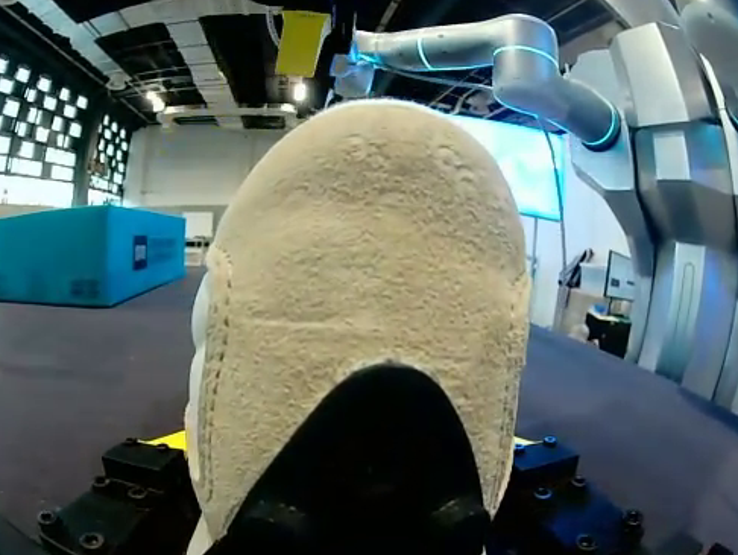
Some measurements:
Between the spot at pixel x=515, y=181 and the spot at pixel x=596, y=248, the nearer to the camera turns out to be the spot at pixel x=515, y=181.
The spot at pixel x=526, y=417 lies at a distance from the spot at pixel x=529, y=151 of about 7.3ft.
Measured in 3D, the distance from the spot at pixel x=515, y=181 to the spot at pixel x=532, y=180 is 0.4ft.
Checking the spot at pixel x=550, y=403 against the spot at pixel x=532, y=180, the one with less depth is the spot at pixel x=550, y=403.
